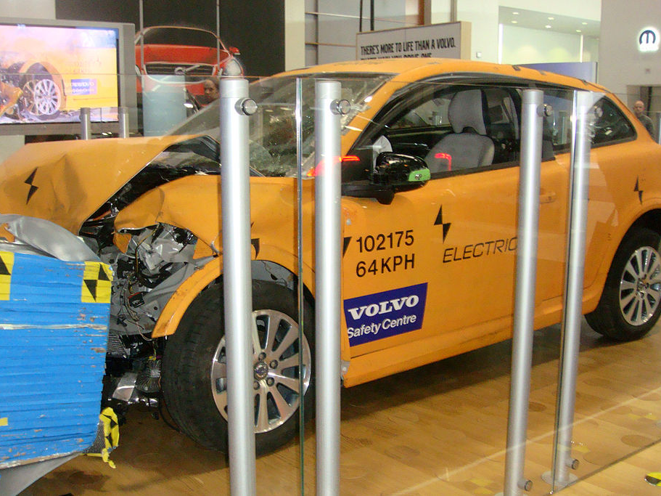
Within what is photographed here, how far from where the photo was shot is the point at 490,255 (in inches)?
101

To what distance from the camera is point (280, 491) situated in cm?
195

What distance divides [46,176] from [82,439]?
2.89 feet

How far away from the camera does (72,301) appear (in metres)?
2.00

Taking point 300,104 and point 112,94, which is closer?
point 300,104

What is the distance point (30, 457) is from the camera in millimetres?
2030

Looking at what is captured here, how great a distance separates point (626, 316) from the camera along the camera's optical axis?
11.3ft

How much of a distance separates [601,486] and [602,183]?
1.10 m

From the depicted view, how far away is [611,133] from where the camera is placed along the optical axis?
2.77 meters

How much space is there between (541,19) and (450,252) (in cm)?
1684

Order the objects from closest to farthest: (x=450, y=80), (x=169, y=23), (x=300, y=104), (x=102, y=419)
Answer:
(x=300, y=104) → (x=102, y=419) → (x=450, y=80) → (x=169, y=23)

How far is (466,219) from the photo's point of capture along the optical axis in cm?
261

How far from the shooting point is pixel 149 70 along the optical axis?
10.0 metres

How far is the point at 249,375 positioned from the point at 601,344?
6.42 ft

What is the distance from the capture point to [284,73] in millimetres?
3461

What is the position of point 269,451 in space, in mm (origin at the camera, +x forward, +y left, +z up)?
(2016, 168, -559)

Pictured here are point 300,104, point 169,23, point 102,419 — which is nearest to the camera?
point 300,104

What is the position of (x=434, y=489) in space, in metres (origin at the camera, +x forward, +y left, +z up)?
(2.35, -0.33, -0.77)

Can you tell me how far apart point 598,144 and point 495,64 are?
3.02 feet

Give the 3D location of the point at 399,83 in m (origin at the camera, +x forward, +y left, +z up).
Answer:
(2.88, -0.27, 0.64)

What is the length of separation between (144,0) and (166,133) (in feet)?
27.4

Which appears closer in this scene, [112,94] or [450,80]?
[112,94]

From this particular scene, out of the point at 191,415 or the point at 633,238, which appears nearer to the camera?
the point at 191,415
